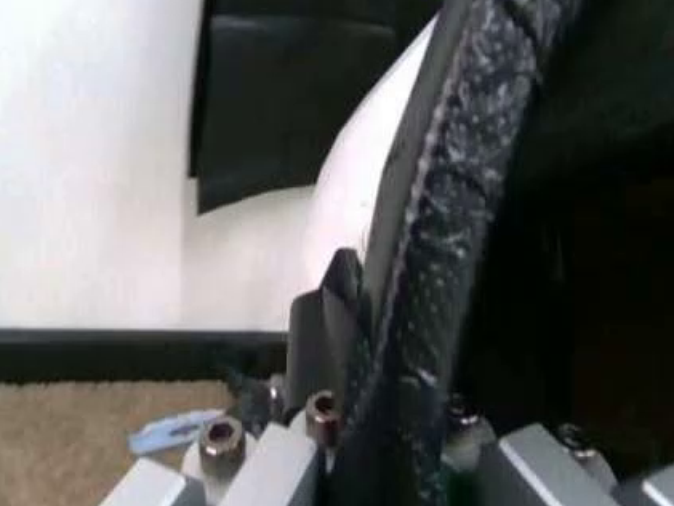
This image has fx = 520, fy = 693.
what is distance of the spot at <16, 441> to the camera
44.8 cm
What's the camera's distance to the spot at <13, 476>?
42.9 cm
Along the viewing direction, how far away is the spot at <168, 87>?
39.6 cm
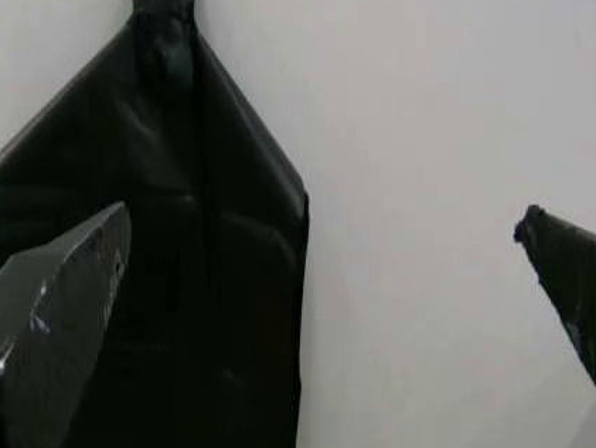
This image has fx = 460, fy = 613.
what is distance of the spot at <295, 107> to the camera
43.1 cm
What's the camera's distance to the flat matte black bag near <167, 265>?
43.3 cm
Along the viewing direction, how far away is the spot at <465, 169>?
43.8 cm
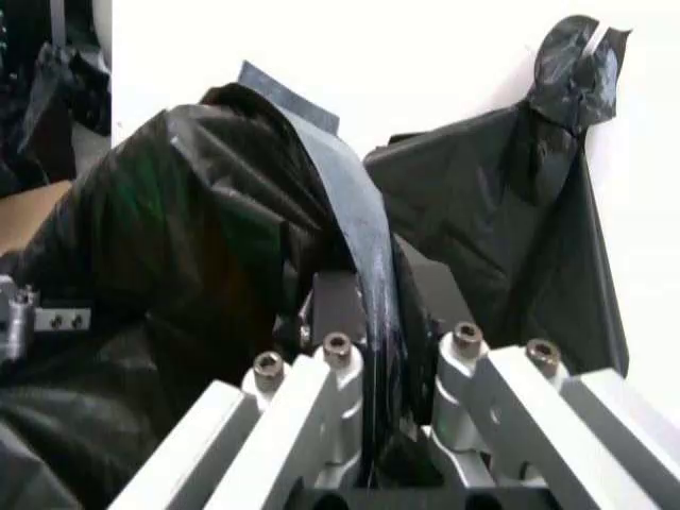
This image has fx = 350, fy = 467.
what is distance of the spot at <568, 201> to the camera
30.3 cm
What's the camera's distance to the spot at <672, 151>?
28.4 cm
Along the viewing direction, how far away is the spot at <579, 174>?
29.8 cm
